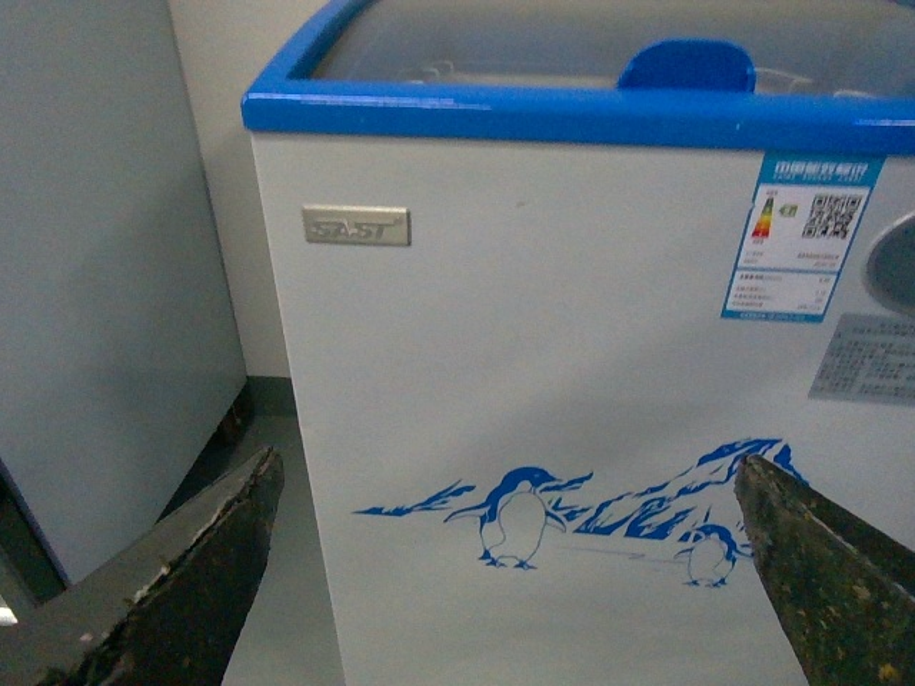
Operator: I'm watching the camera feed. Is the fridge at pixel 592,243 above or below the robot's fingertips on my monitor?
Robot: above
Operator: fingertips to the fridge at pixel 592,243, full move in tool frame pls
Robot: right 7.6 cm; down 5.1 cm; forward 26.6 cm
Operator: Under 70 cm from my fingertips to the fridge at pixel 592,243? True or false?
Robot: true
